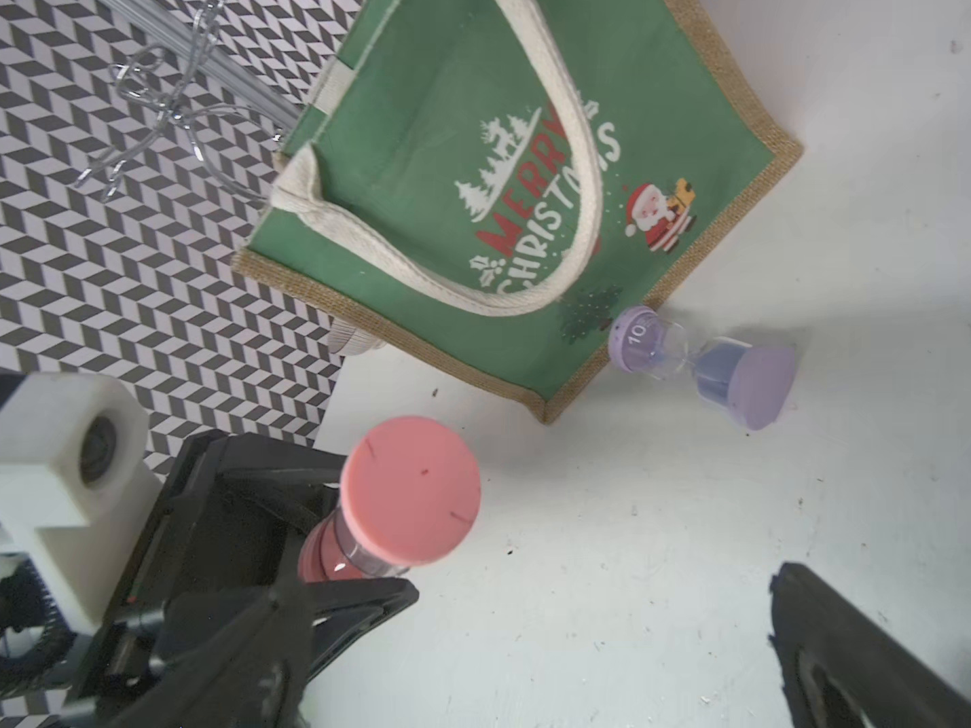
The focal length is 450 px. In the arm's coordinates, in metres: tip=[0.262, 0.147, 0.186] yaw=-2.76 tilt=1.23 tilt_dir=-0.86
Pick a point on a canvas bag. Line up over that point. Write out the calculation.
Canvas bag: pixel (536, 140)
Spot straight below the gripper: (797, 655)
Gap right in the picture ~ -0.012 m
Gap up in the picture ~ 0.204 m
Picture right, in the arm's axes = (cos(yaw), sin(yaw)) = (cos(-2.76), sin(-2.76)) = (-0.928, -0.372)
Picture up, in the arm's axes = (-sin(yaw), cos(yaw)) = (0.372, -0.928)
Move = gap right * picture right + gap up * picture up = -0.012 * (-0.928, -0.372) + 0.204 * (0.372, -0.928) = (0.087, -0.185) m
New position = tip + move = (0.262, 0.147) + (0.087, -0.185) = (0.349, -0.038) m
Distance to move = sqrt(0.087**2 + (-0.185)**2) = 0.204 m
Lined up already (within 0.02 m)? 0.204 >= 0.02, so no
